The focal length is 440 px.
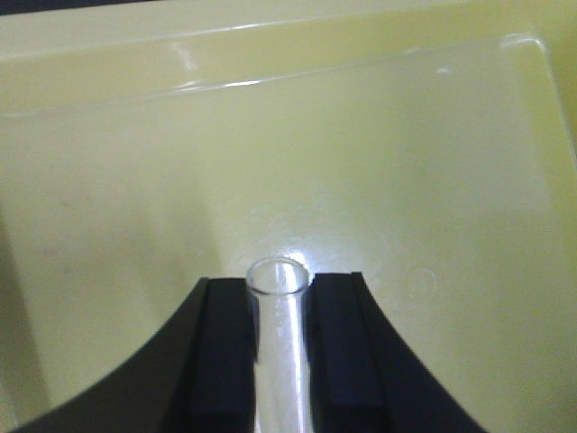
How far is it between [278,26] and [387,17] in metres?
0.050

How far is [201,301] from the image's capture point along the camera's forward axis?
97 millimetres

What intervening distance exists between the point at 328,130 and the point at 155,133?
0.076 metres

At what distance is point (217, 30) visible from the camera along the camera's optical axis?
160 mm

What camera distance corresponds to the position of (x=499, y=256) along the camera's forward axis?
0.738 feet

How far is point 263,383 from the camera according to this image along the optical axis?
6.43 inches

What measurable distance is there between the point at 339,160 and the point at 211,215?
6.4cm

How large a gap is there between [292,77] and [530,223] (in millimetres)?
145

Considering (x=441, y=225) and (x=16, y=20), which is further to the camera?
(x=441, y=225)

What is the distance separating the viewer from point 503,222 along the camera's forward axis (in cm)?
22.8

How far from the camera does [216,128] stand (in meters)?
0.186

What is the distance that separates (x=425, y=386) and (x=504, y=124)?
198mm

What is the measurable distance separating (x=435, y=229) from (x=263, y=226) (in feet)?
0.281

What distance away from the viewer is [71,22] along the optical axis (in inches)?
5.70

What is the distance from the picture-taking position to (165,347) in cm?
7.9

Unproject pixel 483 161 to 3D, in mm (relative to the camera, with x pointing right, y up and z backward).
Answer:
(103, 19, -227)

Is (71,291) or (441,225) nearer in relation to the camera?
(71,291)

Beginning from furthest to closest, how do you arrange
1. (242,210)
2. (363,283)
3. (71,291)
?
(242,210), (71,291), (363,283)

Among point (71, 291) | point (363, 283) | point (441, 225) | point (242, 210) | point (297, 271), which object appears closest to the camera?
point (363, 283)

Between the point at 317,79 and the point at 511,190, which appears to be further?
the point at 511,190

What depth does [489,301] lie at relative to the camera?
22.1 cm

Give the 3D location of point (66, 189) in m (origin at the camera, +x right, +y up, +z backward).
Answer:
(-0.080, 0.003, -0.168)

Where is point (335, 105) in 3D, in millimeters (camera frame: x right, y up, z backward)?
(26, 43, -204)
